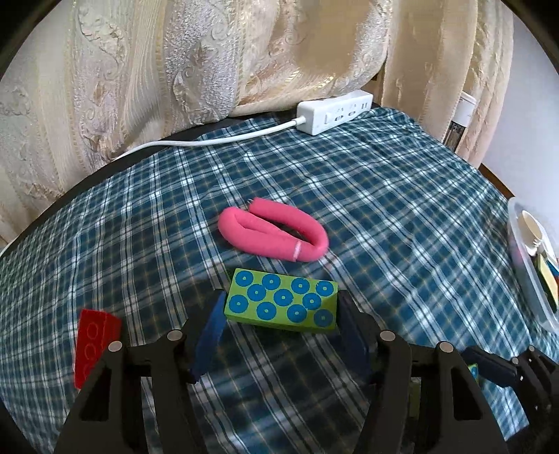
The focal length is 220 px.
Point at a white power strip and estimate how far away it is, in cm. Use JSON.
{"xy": [323, 114], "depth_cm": 25.5}
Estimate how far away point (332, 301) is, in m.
0.110
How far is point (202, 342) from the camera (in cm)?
7.6
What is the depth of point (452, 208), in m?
0.188
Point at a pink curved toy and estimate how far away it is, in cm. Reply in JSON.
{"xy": [251, 234], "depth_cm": 14.2}
